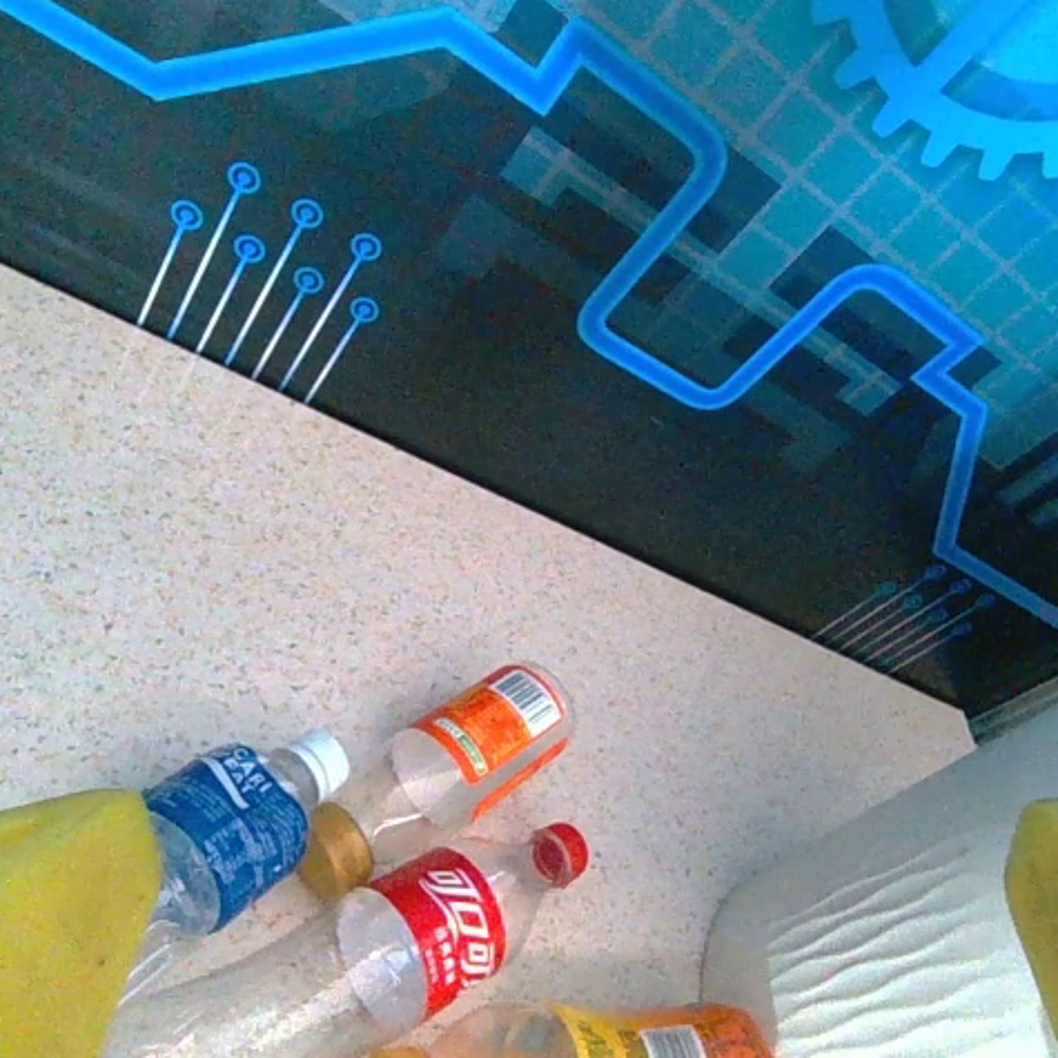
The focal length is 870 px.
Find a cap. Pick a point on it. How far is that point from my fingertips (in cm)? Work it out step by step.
Where the fingertips would meet: at (579, 840), depth ≈ 9.3 cm
Cap: at (560, 847), depth ≈ 44.2 cm
Ahead = object depth - fingertip depth = 44.2 - 9.3 = 34.9 cm
Right of the fingertips ≈ -0.5 cm
Down from the fingertips ≈ 13.2 cm
Total distance = √(ahead² + right² + down²) = √(34.9² + (-0.5)² + 13.2²) = 37.3 cm
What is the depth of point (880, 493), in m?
0.670
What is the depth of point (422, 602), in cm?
54.1
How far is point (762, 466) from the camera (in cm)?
64.5
